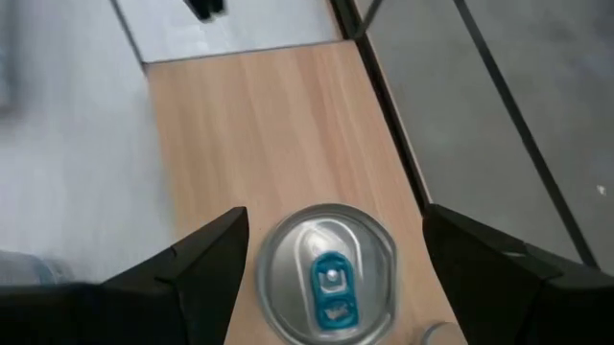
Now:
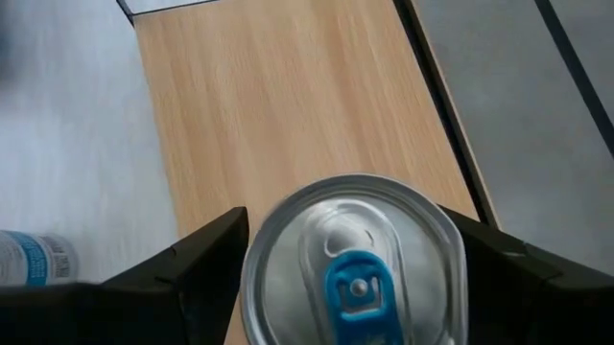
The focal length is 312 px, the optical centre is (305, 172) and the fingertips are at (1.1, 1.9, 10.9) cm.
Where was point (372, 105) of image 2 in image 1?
[346, 147]
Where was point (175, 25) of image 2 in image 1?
[183, 75]
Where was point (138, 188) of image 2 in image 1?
[136, 218]
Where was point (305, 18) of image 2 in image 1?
[292, 75]
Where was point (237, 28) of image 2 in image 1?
[236, 80]
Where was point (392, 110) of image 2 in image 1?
[362, 151]
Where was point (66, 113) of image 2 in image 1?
[69, 147]
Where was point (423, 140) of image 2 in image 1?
[386, 175]
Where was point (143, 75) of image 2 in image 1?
[150, 117]
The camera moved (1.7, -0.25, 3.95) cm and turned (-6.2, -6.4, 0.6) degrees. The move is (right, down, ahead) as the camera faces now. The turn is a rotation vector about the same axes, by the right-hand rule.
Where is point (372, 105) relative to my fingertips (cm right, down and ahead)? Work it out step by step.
Same point in image 1: (346, 147)
Lens distortion: small, but there's too little parallax to triangulate reliably
Depth by eye ≈ 22.4 cm
Right of the camera = (x - centre x) × depth / focal length = (372 - 305) × 22.4 / 312 = 4.8 cm
Down from the camera = (y - centre y) × depth / focal length = (105 - 172) × 22.4 / 312 = -4.8 cm
From the fingertips = (right, down, depth) - fingertips = (4.8, -4.8, 22.4) - (1.1, 1.9, 10.9) = (3.7, -6.7, 11.5) cm
If I closed now, would that point be between the fingertips? no
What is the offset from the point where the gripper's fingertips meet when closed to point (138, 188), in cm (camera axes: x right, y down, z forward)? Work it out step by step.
Same point in image 1: (136, 218)
Lens distortion: small
Without the rotation = (136, 218) rotated by (6.2, 6.4, -0.6) degrees = (180, 184)
Disparity in x = 180 - 138 = 42 px
Pixels from centre = 180 - 305 = -125 px
Depth = (focal length × move right - pixels from centre × move ahead) / disparity = (312 × 1.7 - (-125) × 3.95) / 42 = (530.4 - (-493.75)) / 42 = 1024.15 / 42 = 24.4 cm
Right of the camera = (x - centre x) × depth / focal length = (138 - 305) × 24.4 / 312 = -13.1 cm
Down from the camera = (y - centre y) × depth / focal length = (188 - 172) × 24.4 / 312 = 1.3 cm
From the fingertips = (right, down, depth) - fingertips = (-13.1, 1.3, 24.4) - (1.1, 1.9, 10.9) = (-14.2, -0.6, 13.5) cm
If I closed now, would that point be between the fingertips? no
